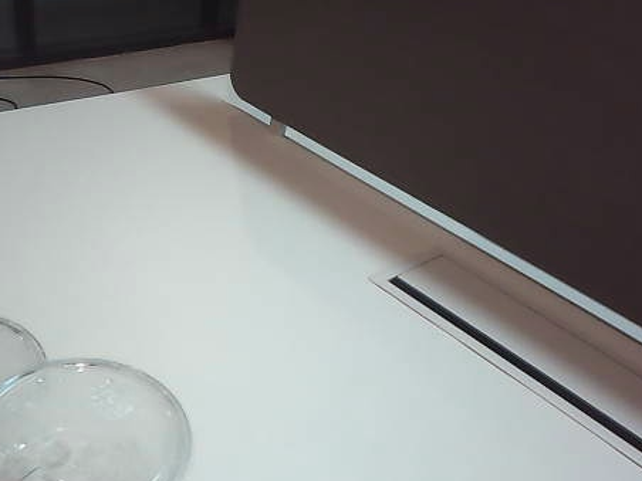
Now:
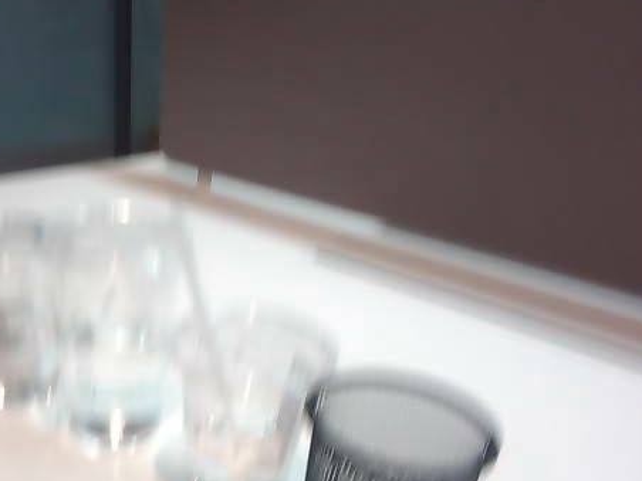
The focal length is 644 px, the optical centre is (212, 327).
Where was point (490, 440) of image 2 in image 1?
out of view
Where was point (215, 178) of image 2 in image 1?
[289, 128]
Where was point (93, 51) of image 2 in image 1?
out of view
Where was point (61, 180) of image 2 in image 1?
[107, 117]
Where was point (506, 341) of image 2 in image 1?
out of view
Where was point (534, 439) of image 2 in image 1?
out of view
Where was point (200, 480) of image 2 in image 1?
out of view
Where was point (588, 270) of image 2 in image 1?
out of view
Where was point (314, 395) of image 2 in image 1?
out of view
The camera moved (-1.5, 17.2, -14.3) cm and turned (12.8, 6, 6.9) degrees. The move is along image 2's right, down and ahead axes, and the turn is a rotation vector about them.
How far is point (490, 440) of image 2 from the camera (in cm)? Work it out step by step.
Match in image 1: out of view, so can't triangulate
Estimated depth ≈ 29.9 cm
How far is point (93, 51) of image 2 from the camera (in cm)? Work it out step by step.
Match in image 1: out of view, so can't triangulate
Estimated depth ≈ 330.1 cm
